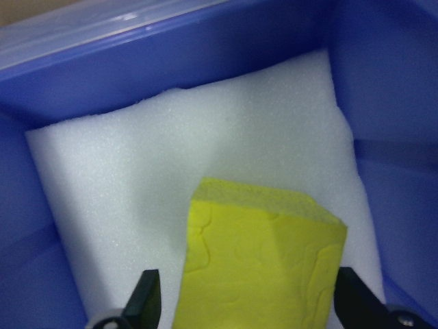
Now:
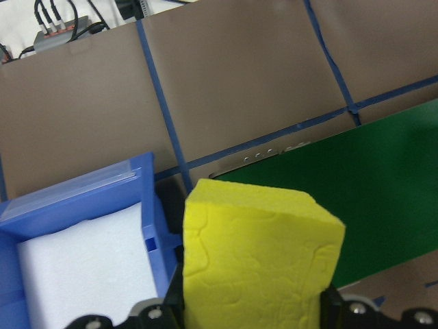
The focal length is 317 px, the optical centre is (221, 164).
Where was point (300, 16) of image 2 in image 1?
out of view
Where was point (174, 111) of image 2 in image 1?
out of view
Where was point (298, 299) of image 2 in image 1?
moved
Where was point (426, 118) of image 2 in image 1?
out of view
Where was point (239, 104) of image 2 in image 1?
out of view
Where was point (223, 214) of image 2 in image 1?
moved
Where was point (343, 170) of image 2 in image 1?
out of view
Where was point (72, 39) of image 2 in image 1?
out of view
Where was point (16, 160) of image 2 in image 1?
out of view
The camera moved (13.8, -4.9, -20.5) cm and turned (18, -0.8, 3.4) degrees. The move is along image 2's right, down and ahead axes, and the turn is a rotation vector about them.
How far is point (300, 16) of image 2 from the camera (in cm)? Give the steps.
In image 1: out of view, so can't triangulate
Estimated depth ≈ 45.7 cm
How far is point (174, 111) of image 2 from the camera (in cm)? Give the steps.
In image 1: out of view, so can't triangulate
Estimated depth ≈ 43.5 cm
